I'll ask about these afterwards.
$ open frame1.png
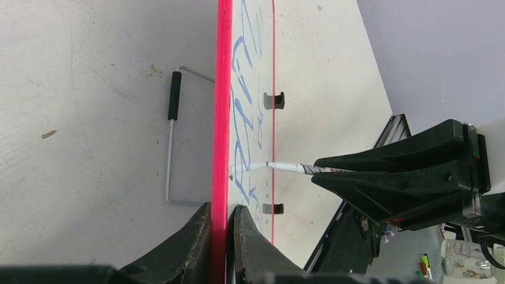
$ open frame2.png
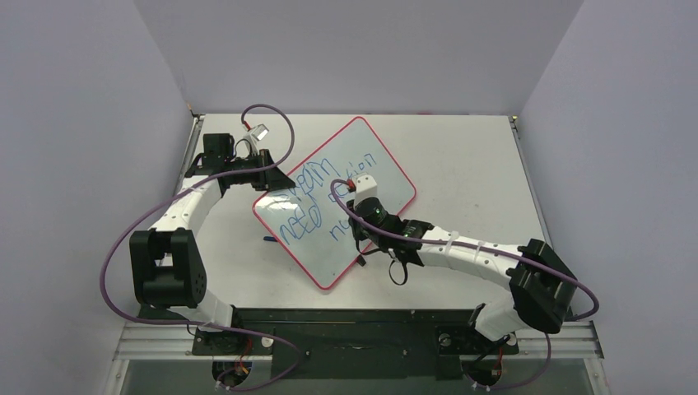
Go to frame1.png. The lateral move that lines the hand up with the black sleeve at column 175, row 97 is 6 cm left.
